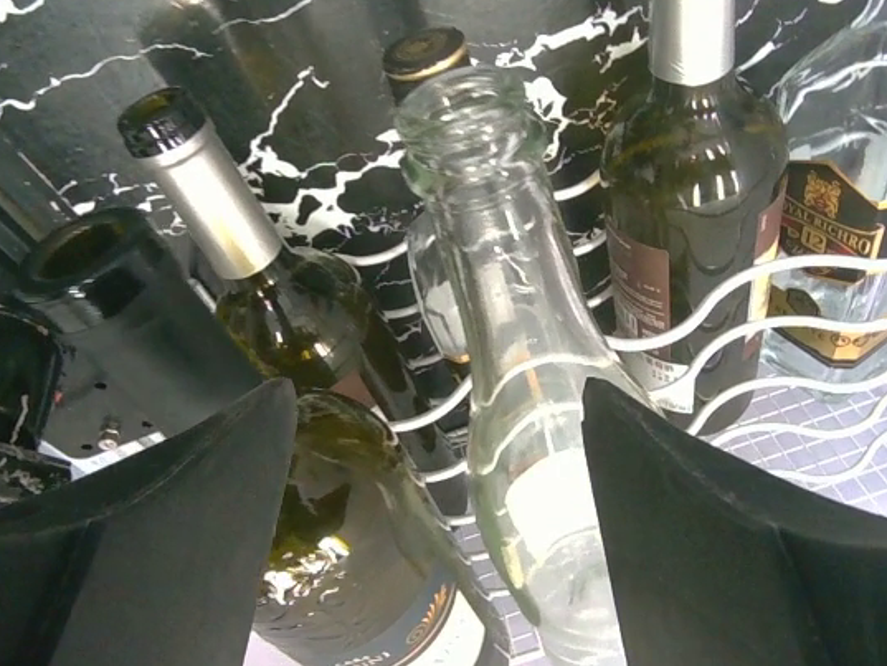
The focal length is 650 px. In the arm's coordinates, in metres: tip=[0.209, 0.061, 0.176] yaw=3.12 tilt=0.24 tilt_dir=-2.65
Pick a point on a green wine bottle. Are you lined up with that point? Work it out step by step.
Green wine bottle: at (268, 311)
Where the gripper would land: (355, 84)
Error right in the image ≈ -0.047 m
Error up in the image ≈ -0.065 m
Image right, in the arm's axes = (cos(yaw), sin(yaw)) = (cos(3.12), sin(3.12)) = (-1.000, 0.022)
Image up, in the arm's axes = (-sin(yaw), cos(yaw)) = (-0.022, -1.000)
Move = error right × image right + error up × image up = -0.047 × (-1.000, 0.022) + (-0.065) × (-0.022, -1.000) = (0.048, 0.064) m
Goal = tip + move = (0.209, 0.061) + (0.048, 0.064) = (0.257, 0.125) m
Length of the move = √(0.048² + 0.064²) = 0.080 m
Lined up (within 0.02 m)? 0.080 ≥ 0.02, so no
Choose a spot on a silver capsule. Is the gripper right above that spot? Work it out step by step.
Silver capsule: at (692, 9)
Where the gripper would land: (355, 84)
Error right in the image ≈ 0.107 m
Error up in the image ≈ 0.043 m
Image right, in the arm's axes = (cos(yaw), sin(yaw)) = (cos(3.12), sin(3.12)) = (-1.000, 0.022)
Image up, in the arm's axes = (-sin(yaw), cos(yaw)) = (-0.022, -1.000)
Move = error right × image right + error up × image up = 0.107 × (-1.000, 0.022) + 0.043 × (-0.022, -1.000) = (-0.108, -0.041) m
Goal = tip + move = (0.209, 0.061) + (-0.108, -0.041) = (0.101, 0.020) m
Length of the move = √((-0.108)² + (-0.041)²) = 0.116 m
Lined up (within 0.02 m)? 0.116 ≥ 0.02, so no
